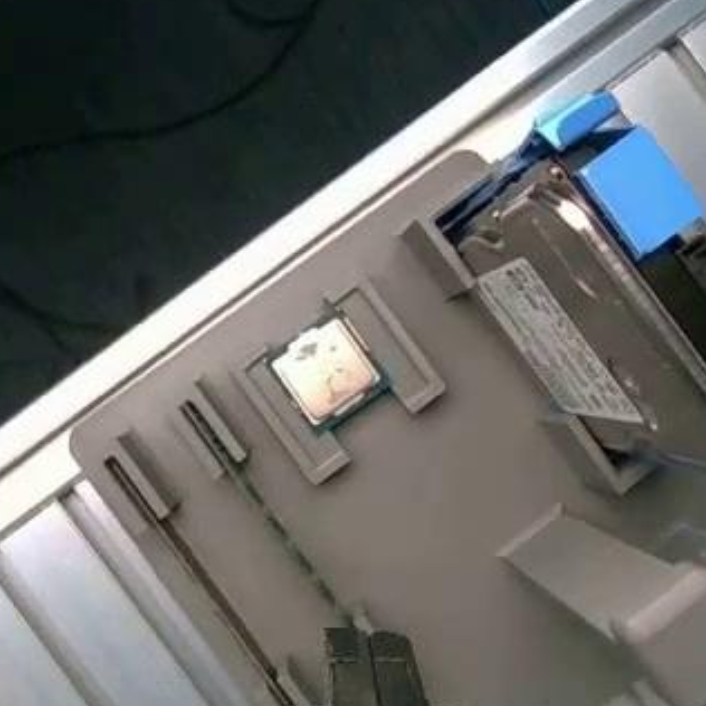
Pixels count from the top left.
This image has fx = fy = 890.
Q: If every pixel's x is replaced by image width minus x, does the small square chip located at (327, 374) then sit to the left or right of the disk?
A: right
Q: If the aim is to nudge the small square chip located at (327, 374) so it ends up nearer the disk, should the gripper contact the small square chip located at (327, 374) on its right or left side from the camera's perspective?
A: left
